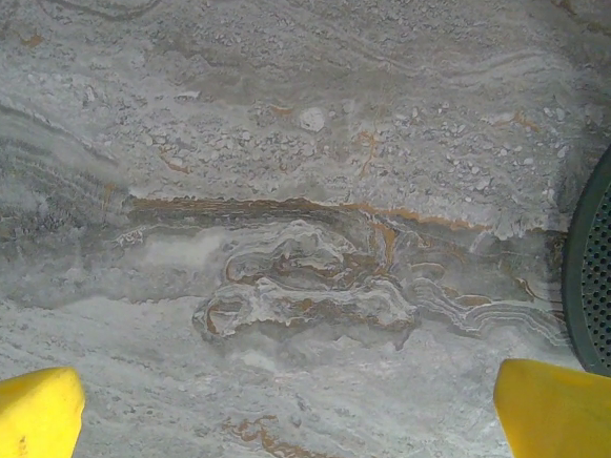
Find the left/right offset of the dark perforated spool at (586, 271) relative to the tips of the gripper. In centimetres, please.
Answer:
Just about 14.3 cm right.
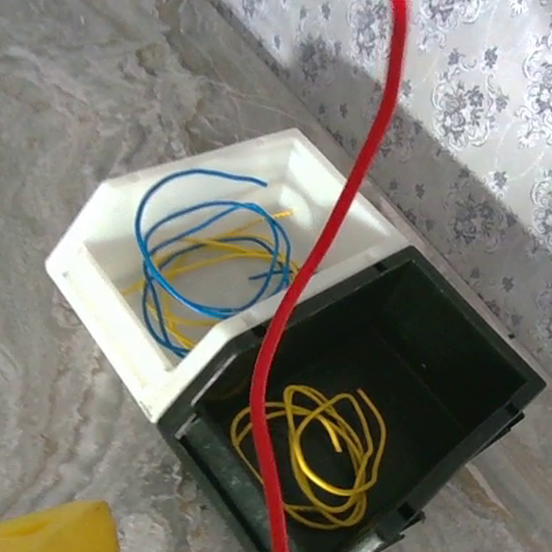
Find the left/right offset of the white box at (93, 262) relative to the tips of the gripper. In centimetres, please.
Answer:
Just about 14.7 cm left.
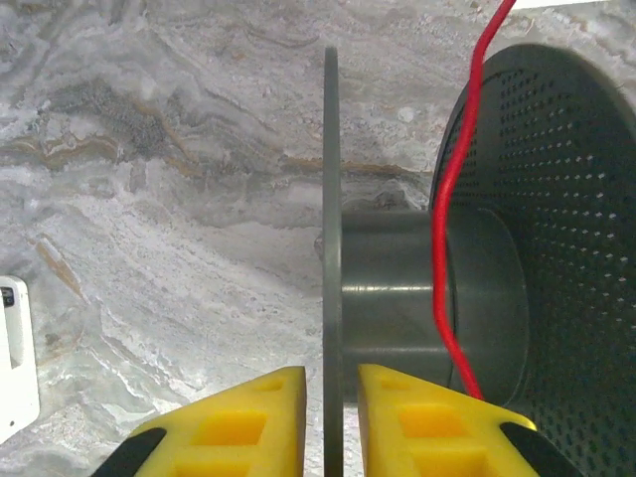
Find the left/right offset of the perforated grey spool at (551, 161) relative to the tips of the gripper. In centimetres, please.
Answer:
Just about 6.7 cm right.
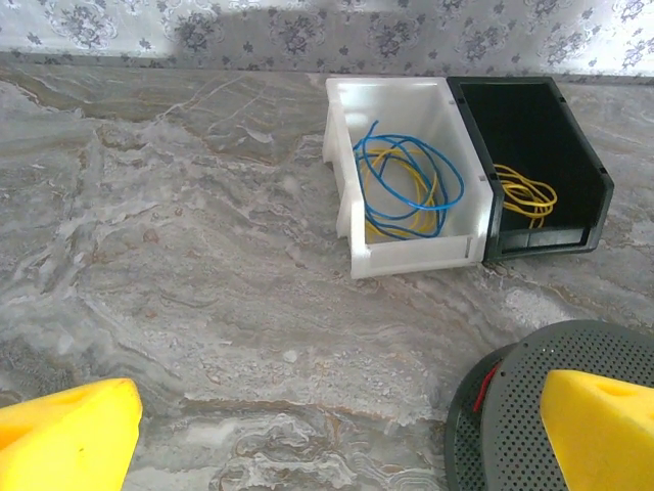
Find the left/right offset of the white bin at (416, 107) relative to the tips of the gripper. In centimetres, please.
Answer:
Just about 8.0 cm right.
